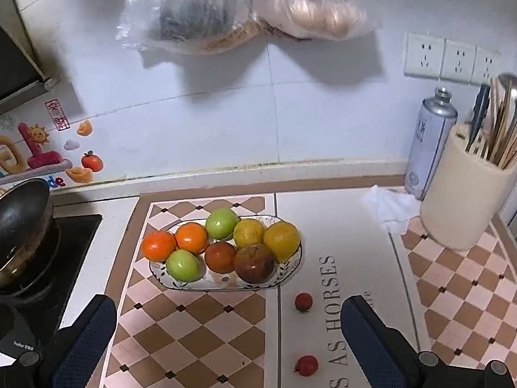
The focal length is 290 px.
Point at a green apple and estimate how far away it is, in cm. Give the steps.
Location: (222, 221)
Edges: (207, 232), (236, 215)
Span in the image = √((236 - 207)² + (232 - 215)²) = 34 px
Actual span ≈ 6.0 cm
Distance = focal length · actual span / span in the image = 290 · 6.0 / 34 = 51.2 cm
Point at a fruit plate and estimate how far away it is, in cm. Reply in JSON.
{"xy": [212, 282], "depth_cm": 48.3}
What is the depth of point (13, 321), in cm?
48.3
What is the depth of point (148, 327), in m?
0.45
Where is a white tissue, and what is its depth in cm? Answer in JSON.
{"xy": [392, 209], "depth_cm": 51.6}
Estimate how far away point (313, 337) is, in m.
0.40
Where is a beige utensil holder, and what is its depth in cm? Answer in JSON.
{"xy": [465, 196], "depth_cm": 36.0}
